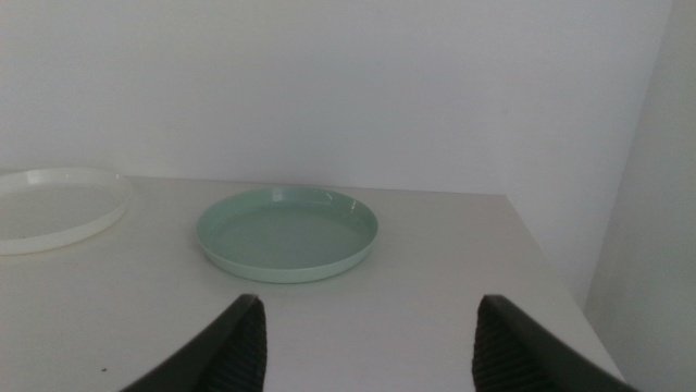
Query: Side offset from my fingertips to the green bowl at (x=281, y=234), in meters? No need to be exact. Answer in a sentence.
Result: With respect to the gripper tips, the lateral displacement of the green bowl is 0.08 meters left.
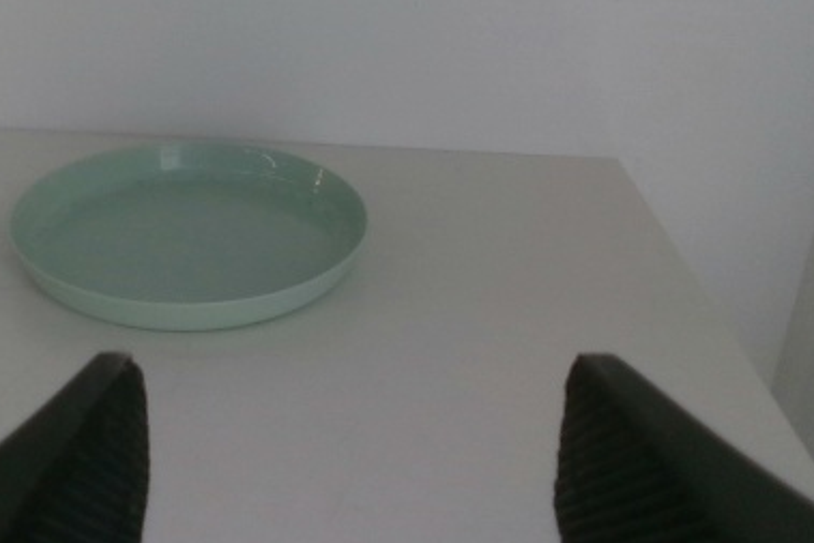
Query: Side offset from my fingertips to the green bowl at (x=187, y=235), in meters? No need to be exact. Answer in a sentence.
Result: With respect to the gripper tips, the lateral displacement of the green bowl is 0.07 meters left.
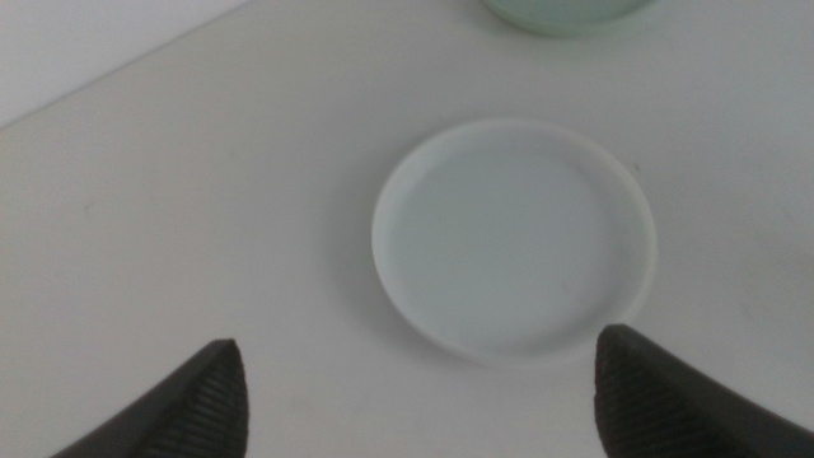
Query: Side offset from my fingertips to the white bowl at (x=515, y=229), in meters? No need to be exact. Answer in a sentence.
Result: With respect to the gripper tips, the lateral displacement of the white bowl at (x=515, y=229) is 0.07 meters right.
